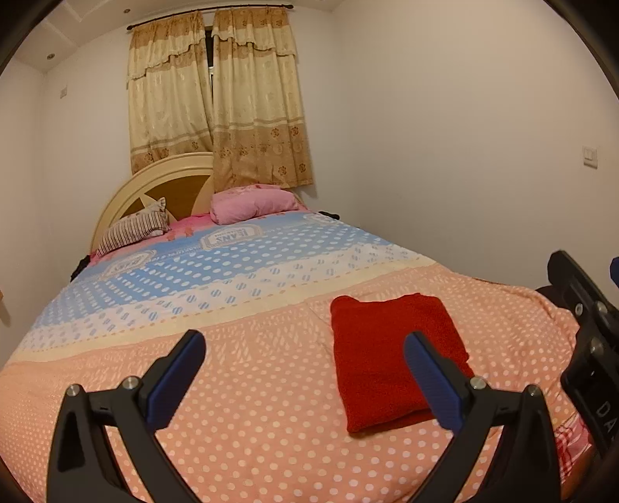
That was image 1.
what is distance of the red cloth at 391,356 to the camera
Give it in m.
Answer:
0.29 m
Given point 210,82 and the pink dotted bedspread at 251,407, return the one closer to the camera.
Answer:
the pink dotted bedspread at 251,407
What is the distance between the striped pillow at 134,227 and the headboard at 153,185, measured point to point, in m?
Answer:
0.40 m
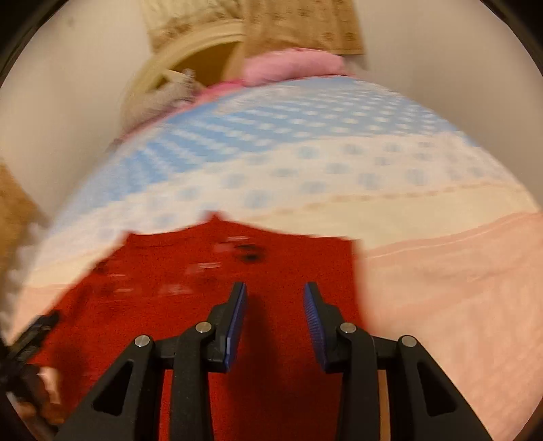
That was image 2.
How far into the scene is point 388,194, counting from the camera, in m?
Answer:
0.21 m
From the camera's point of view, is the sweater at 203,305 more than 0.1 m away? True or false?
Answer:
true
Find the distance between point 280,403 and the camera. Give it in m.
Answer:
0.11 m
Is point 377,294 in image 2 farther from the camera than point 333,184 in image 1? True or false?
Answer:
false
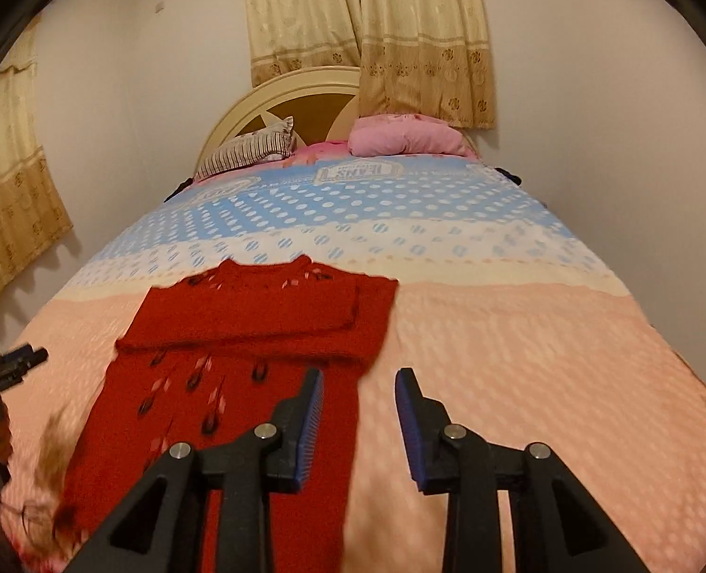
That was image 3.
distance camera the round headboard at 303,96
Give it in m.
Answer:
1.45 m
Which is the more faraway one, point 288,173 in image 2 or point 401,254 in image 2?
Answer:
point 288,173 in image 2
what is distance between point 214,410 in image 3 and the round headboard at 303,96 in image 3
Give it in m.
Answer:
1.75 m
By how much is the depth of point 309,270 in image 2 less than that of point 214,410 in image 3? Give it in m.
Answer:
0.07 m
